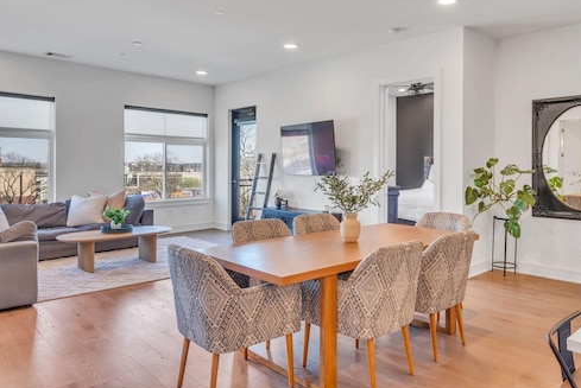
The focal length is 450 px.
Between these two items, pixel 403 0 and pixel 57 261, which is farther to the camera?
pixel 57 261

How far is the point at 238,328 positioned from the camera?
231cm

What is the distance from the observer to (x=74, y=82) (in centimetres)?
712

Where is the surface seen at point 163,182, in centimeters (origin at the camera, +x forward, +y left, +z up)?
(835, 230, 22)

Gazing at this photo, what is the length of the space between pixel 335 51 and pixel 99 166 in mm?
4228

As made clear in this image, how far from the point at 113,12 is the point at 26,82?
290cm

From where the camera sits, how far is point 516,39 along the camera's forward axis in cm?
507

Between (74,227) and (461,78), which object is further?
(74,227)

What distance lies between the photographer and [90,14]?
4732mm

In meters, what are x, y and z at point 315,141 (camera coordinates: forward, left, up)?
(6.43, -0.37, 0.75)

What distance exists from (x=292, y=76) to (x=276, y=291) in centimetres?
509

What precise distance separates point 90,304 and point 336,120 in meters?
3.76

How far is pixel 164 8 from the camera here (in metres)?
4.49

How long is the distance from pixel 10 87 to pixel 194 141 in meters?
3.03

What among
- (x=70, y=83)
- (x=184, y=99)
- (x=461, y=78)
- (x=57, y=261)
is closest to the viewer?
(x=461, y=78)

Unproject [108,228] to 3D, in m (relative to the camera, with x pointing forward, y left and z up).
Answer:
(5.67, 2.21, -0.42)

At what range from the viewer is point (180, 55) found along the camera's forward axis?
21.0ft

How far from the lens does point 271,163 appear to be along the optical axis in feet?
24.4

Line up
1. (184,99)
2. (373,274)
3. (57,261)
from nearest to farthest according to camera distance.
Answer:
(373,274)
(57,261)
(184,99)

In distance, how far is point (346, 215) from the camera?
3.14 metres

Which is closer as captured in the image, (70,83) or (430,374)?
(430,374)

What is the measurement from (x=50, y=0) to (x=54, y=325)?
2.97m

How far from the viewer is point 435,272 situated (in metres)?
2.79
